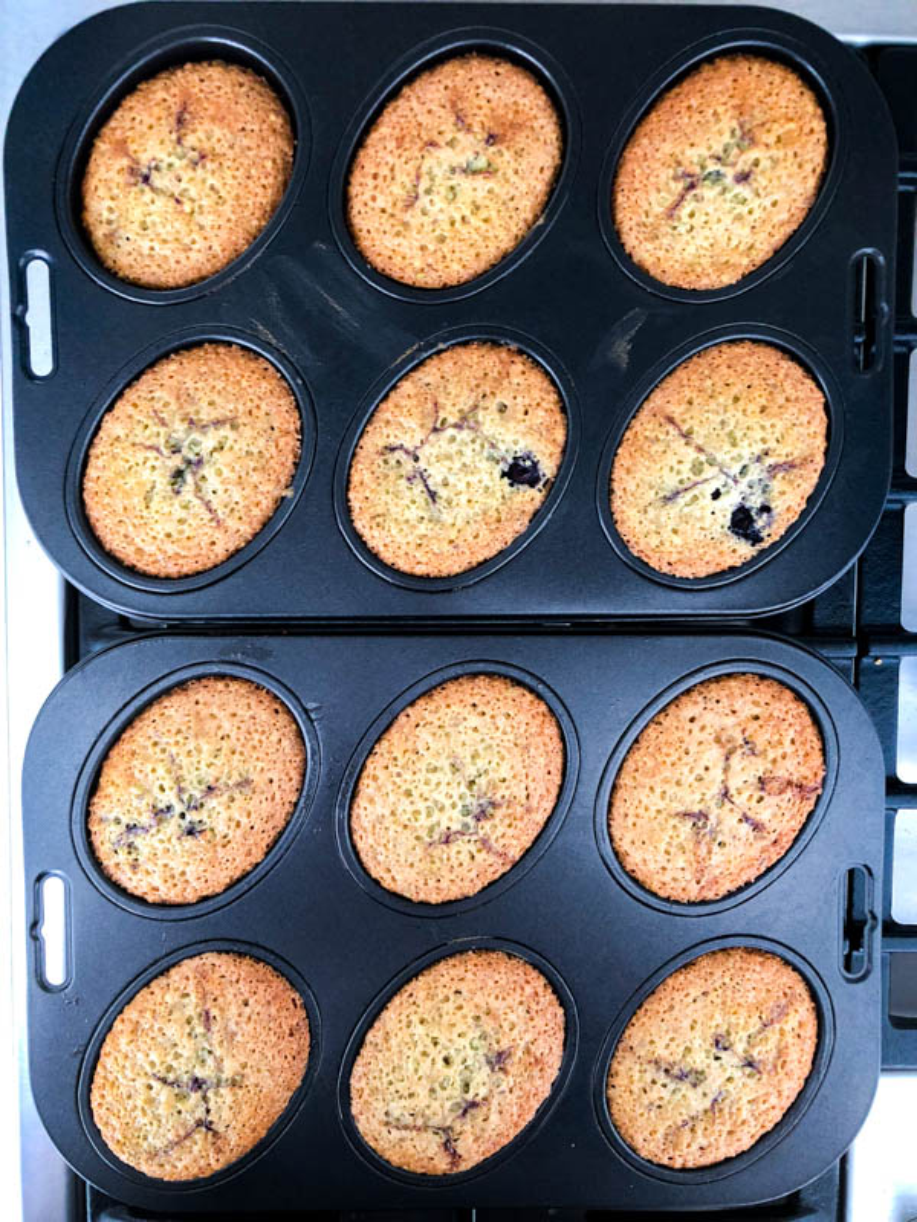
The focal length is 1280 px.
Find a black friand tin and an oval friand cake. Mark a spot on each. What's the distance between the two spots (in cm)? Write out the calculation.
Black friand tin: pixel (508, 915), depth: about 41.4 cm
Oval friand cake: pixel (720, 171), depth: about 39.6 cm
Difference in the image plane: about 24.3 cm
Depth difference = 41.4 - 39.6 = 1.8 cm
Total distance = sqrt(difference in the image plane^2 + depth difference^2) = sqrt(24.3^2 + 1.8^2) = 24.4 cm
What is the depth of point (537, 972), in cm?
41.6
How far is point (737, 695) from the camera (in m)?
0.411
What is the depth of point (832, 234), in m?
0.396
